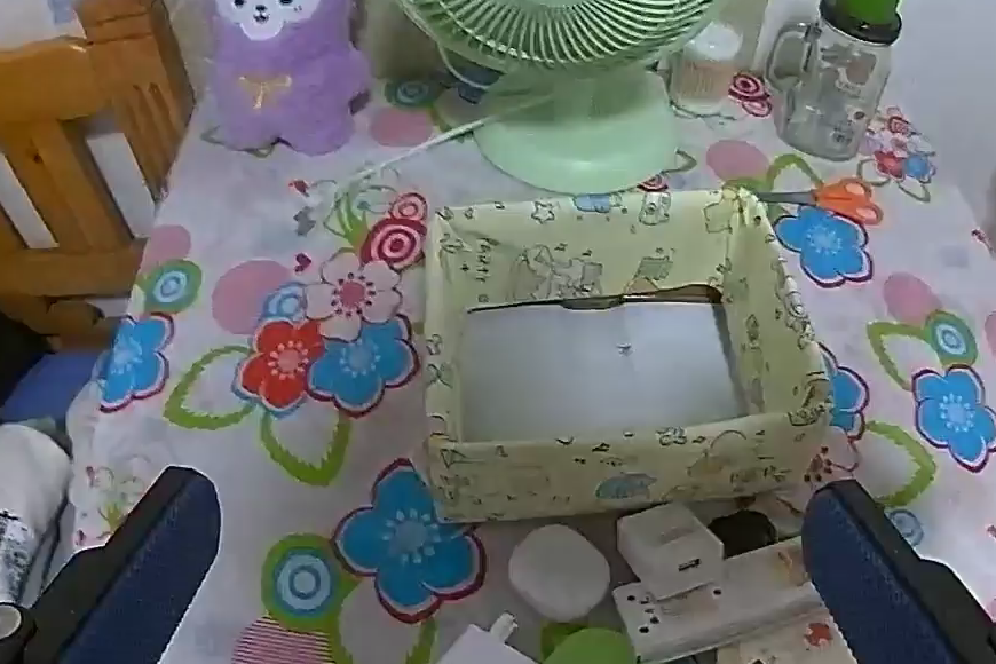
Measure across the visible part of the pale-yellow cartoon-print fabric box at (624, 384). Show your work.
True span: about 17.4 cm
Opposite edges: (612, 195), (632, 506)
Apparent span = sqrt((632 - 612)^2 + (506 - 195)^2) = 312 px
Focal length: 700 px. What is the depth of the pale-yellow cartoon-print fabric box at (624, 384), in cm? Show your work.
Depth = focal length * true span / apparent span = 700 * 17.4 / 312 = 39.0 cm
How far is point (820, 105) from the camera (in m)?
0.54
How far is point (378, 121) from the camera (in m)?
0.60
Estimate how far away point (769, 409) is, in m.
0.37
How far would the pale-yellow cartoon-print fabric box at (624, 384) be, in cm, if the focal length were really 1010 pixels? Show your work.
Depth = focal length * true span / apparent span = 1010 * 17.4 / 312 = 56.3 cm
